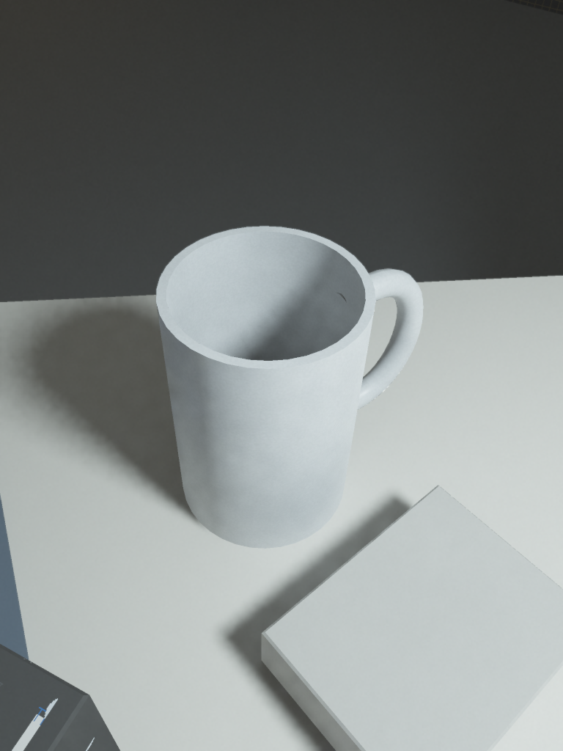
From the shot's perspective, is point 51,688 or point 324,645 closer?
point 51,688

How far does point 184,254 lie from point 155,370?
109 millimetres

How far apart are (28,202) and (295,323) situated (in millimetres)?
1471

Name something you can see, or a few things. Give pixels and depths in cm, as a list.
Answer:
- mug (276, 412): 19.4 cm

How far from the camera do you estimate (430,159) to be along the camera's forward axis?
1.726 metres

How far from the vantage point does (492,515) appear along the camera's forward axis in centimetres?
26.4

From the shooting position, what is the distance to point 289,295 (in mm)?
241

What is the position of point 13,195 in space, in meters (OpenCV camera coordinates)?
(-0.626, -0.420, 1.562)

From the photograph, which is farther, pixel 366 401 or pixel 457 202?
pixel 457 202

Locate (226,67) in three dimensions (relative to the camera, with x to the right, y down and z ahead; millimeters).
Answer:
(-169, -954, 2076)

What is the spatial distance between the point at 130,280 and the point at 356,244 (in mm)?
492

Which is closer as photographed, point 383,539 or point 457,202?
point 383,539

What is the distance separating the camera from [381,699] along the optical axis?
19.3 centimetres

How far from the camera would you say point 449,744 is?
186 mm

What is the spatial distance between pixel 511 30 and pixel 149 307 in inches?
97.93

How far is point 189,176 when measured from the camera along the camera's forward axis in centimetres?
164.0

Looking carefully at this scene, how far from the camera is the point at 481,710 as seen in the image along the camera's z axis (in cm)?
19.2

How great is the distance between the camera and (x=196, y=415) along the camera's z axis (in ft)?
0.675
